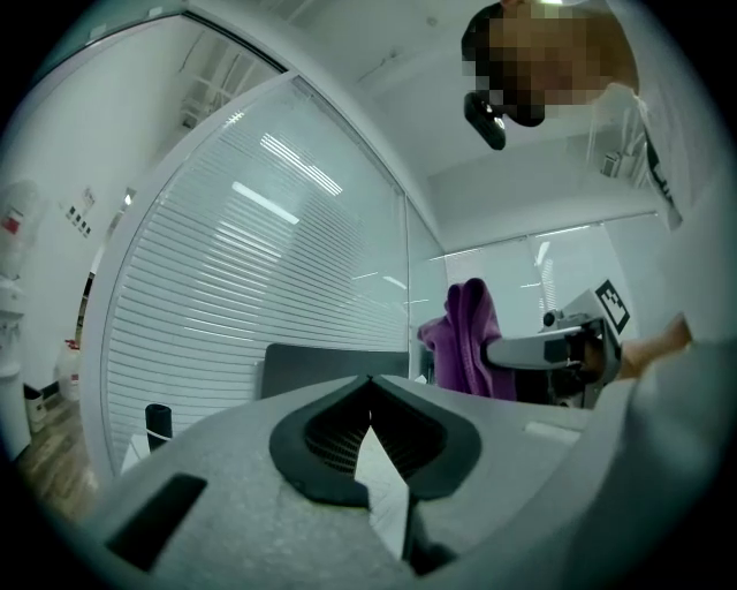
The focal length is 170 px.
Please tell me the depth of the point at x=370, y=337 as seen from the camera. Close to 809 millimetres.
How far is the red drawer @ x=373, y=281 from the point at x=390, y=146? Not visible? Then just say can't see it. can't see it
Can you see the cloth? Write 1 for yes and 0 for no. 1
